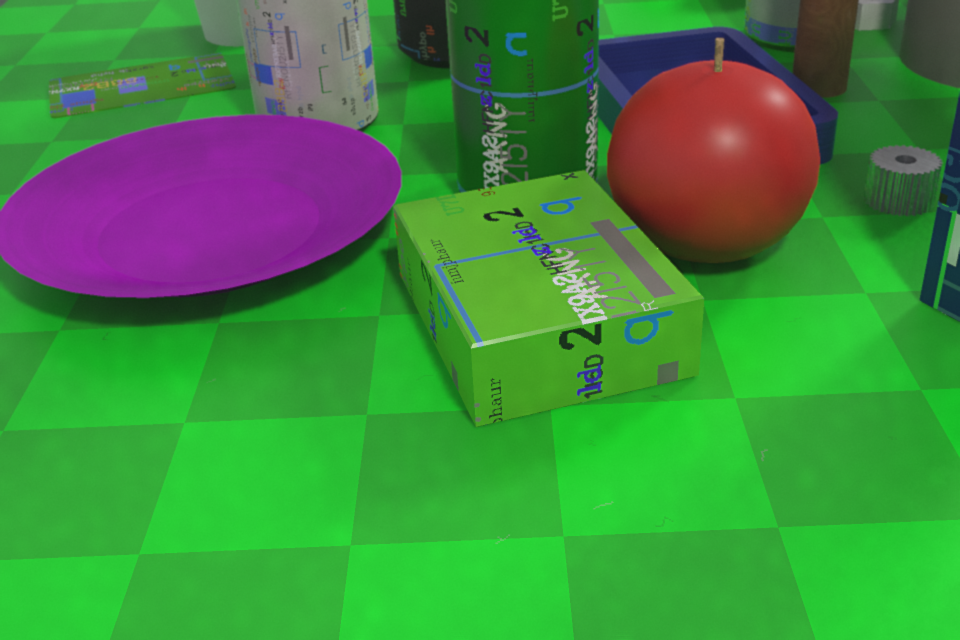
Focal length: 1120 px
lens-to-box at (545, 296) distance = 31.1 cm
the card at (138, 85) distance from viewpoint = 54.4 cm
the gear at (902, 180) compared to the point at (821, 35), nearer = The gear at (902, 180)
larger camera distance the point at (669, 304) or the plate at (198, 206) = The plate at (198, 206)
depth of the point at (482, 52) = 37.5 cm
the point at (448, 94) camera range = 51.6 cm
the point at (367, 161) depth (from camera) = 42.2 cm
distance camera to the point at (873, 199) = 40.2 cm
